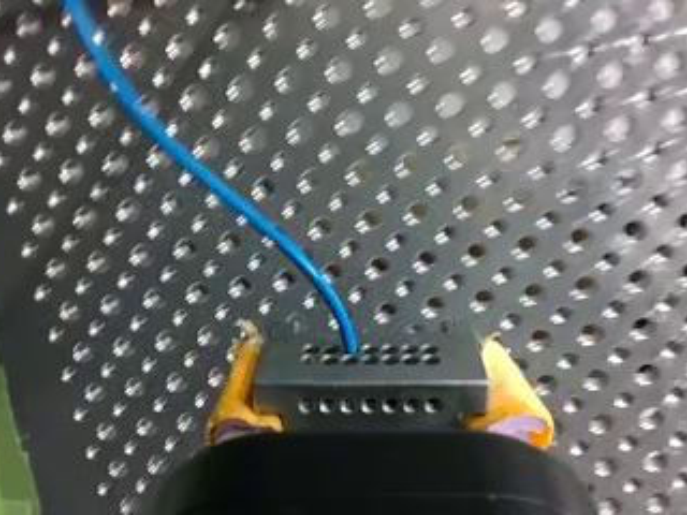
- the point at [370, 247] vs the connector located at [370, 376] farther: point at [370, 247]
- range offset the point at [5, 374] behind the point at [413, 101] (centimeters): 5
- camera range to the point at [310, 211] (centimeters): 27
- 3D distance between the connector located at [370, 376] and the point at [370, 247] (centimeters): 15
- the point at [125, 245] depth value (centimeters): 28
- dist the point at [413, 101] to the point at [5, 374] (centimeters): 22
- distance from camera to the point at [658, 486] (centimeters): 27
